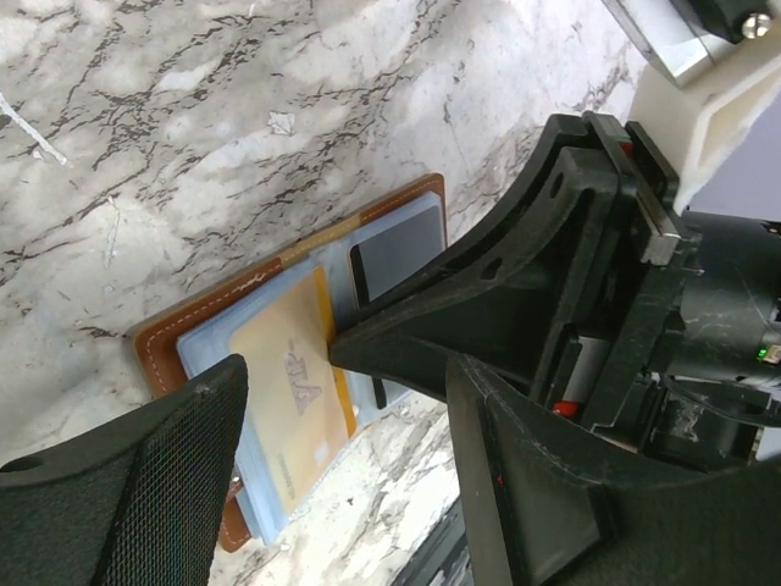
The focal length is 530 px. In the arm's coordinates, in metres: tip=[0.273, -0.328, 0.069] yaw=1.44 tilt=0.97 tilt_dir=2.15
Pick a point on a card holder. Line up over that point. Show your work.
Card holder: pixel (156, 335)
Where the gripper would land: (246, 326)
Offset right in the image ~ -0.028 m
Offset up in the image ~ 0.003 m
Image right, in the arm's axes = (cos(yaw), sin(yaw)) = (cos(1.44), sin(1.44)) = (0.130, 0.991)
Image up, in the arm's axes = (-sin(yaw), cos(yaw)) = (-0.991, 0.130)
Move = offset right * image right + offset up * image up = -0.028 * (0.130, 0.991) + 0.003 * (-0.991, 0.130) = (-0.007, -0.027) m
New position = tip + move = (0.273, -0.328) + (-0.007, -0.027) = (0.266, -0.355) m
Distance to move = sqrt((-0.007)**2 + (-0.027)**2) = 0.028 m
Already lined up (within 0.02 m)? 0.028 >= 0.02, so no
